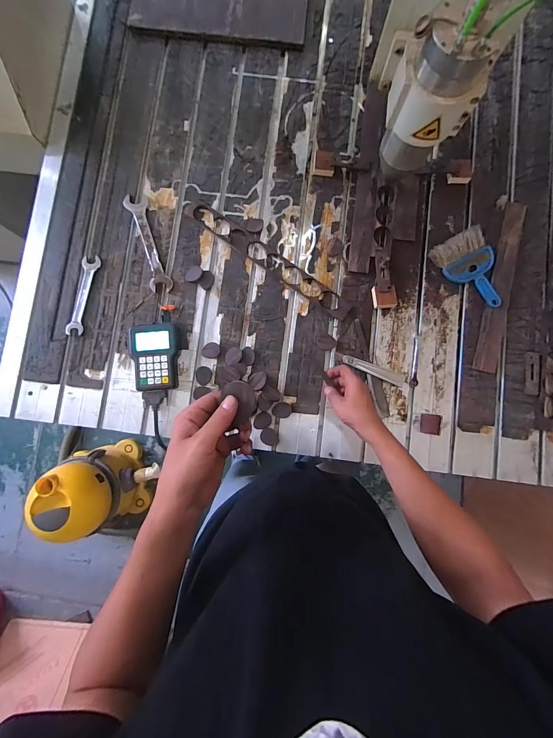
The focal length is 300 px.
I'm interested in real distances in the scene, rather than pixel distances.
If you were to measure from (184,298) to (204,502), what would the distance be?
0.53 m

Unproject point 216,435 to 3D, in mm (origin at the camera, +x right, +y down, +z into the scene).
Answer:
(-58, 64, 294)

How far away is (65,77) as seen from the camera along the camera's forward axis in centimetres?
77.9

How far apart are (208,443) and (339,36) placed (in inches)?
42.40

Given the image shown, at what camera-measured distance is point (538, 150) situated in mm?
746

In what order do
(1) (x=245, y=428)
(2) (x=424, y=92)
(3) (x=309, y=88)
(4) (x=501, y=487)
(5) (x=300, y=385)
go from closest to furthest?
(1) (x=245, y=428) → (2) (x=424, y=92) → (5) (x=300, y=385) → (3) (x=309, y=88) → (4) (x=501, y=487)

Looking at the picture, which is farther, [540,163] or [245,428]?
[540,163]

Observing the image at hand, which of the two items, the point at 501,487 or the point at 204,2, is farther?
the point at 501,487

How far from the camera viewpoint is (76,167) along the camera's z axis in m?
0.75

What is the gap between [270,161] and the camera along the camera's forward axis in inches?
29.78

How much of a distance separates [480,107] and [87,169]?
0.99 m

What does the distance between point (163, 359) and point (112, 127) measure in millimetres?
612

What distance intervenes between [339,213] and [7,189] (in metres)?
1.10

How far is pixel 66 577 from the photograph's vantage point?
1.38 m

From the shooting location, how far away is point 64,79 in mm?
779

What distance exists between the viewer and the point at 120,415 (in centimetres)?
69.7

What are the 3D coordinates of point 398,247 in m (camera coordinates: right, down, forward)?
(0.294, -0.294, 0.735)

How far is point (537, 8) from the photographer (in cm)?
78.1

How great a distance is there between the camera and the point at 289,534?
326 millimetres

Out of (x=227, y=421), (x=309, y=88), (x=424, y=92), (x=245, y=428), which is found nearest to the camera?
(x=227, y=421)

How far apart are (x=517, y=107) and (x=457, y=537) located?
102.9 cm

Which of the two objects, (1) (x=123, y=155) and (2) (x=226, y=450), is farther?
(1) (x=123, y=155)

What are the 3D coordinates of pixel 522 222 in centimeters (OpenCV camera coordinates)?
(58.2, -34.7, 72.2)
